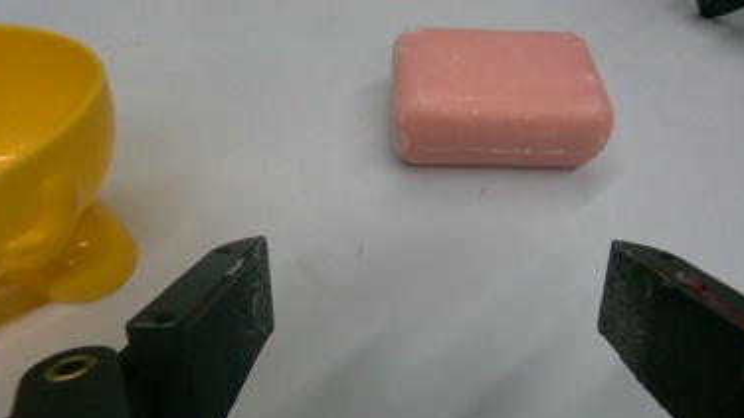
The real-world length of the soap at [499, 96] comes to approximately 7 centimetres.
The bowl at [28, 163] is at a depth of 9 centimetres.
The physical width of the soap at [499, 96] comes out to 5 centimetres.
